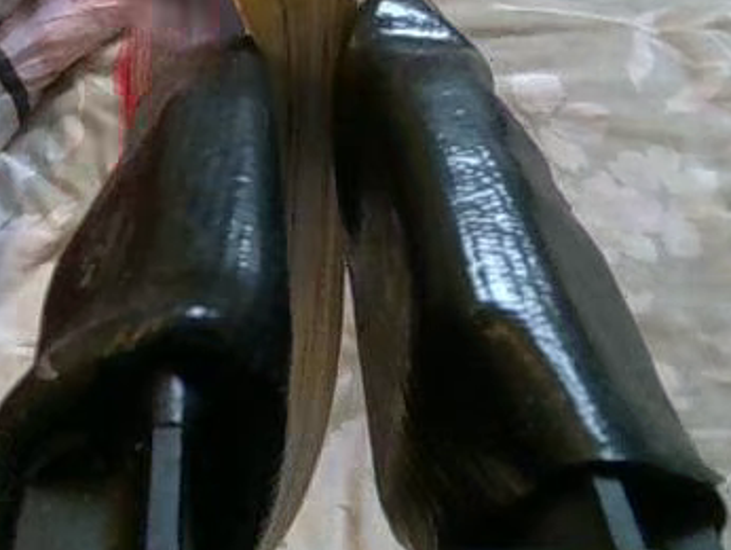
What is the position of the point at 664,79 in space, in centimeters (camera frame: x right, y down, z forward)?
(16.1, -10.7, 46.6)

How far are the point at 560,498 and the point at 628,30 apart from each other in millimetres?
452

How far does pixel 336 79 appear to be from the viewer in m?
0.083

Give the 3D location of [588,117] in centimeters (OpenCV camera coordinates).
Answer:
(11.7, -8.4, 45.5)

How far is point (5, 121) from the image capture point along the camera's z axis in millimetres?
430

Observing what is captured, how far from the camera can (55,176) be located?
0.438 meters

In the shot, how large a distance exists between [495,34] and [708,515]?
43.1cm

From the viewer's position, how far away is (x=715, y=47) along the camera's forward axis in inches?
18.73

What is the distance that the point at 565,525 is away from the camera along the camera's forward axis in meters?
0.079

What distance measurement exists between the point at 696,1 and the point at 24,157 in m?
0.390

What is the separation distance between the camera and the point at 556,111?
45.7 centimetres

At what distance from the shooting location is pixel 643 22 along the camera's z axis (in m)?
0.484

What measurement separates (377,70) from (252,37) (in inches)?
0.53

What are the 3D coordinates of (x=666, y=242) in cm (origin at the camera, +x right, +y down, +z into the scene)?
(14.4, -1.7, 42.3)

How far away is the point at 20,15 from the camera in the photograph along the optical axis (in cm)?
43.2

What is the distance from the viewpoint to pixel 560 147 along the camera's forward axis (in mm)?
447
